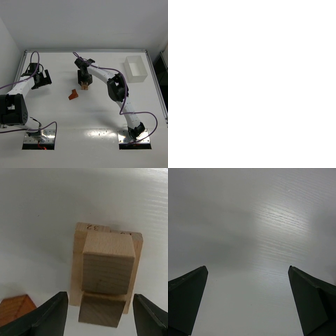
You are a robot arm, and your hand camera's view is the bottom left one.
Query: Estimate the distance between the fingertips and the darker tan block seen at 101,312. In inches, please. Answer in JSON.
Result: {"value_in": 1}
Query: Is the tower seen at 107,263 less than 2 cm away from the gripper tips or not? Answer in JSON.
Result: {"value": false}
